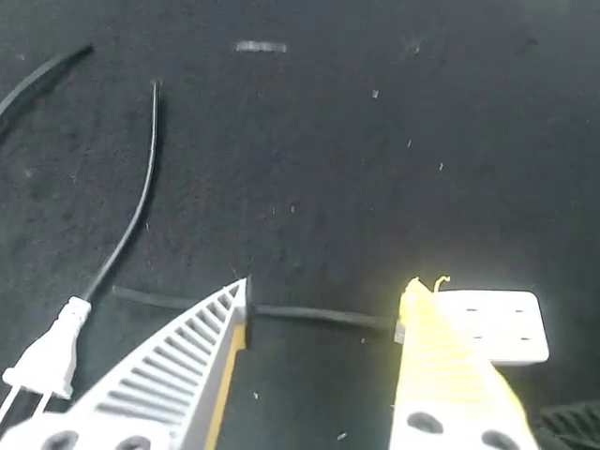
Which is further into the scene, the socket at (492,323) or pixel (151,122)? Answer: That would be pixel (151,122).
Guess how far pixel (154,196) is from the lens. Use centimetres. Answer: Roughly 21.6 centimetres.
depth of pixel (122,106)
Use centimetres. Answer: That's 24.1 centimetres.
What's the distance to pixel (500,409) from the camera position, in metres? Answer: Maybe 0.074 metres.
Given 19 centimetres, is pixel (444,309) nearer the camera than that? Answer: Yes
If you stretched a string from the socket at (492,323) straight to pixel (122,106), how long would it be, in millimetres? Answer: It's about 218 millimetres.
